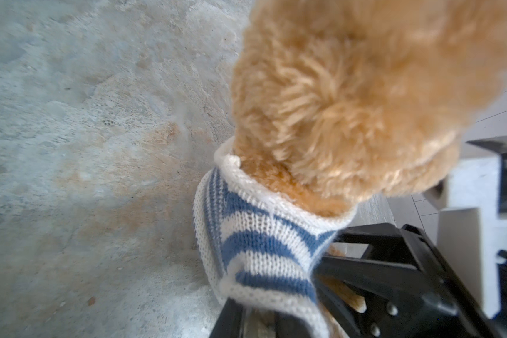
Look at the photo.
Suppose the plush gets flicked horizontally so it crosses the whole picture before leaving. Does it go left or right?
left
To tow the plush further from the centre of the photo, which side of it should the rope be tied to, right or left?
right
